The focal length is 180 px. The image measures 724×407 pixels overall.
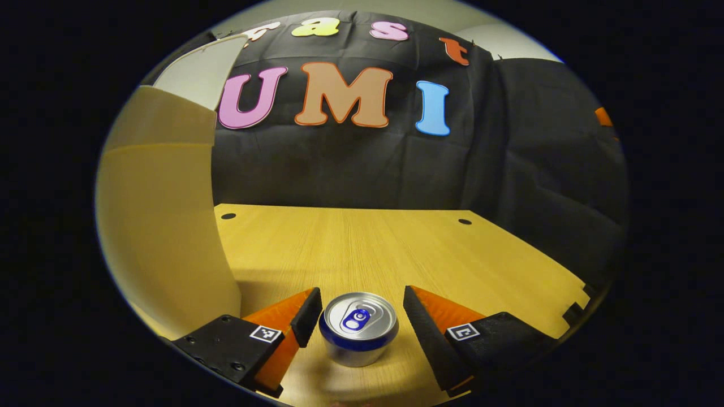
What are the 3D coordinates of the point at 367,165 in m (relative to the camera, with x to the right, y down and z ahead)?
(0.026, -0.160, 0.620)

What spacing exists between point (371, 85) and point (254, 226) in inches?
25.26

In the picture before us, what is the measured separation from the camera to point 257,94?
1.427 feet

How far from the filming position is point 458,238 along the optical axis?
0.448 m

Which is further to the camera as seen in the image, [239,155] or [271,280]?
[239,155]

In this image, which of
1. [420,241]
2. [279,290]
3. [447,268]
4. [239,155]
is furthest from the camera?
[239,155]

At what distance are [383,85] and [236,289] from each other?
742 mm

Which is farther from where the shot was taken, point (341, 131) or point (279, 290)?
point (341, 131)

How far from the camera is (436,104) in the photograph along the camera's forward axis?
1.788 ft

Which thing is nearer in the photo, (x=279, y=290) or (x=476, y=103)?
(x=279, y=290)

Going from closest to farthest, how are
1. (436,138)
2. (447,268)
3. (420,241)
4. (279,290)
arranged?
(279,290) < (447,268) < (420,241) < (436,138)

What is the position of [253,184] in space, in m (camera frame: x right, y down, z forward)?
(-0.396, -0.088, 0.569)

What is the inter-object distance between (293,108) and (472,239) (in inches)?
28.79

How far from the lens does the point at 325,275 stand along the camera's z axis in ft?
0.933

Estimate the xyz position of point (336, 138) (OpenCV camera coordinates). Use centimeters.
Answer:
(-8.1, -25.6, 56.2)

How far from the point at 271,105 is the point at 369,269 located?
0.632m

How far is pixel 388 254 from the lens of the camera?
36.7 centimetres

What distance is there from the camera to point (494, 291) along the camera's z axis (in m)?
0.225

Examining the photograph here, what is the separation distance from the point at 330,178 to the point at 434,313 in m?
0.583

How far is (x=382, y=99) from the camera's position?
1.721 feet

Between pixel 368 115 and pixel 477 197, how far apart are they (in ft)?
2.041

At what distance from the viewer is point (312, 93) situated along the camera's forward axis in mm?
466

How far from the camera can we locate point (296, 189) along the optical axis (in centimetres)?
61.2
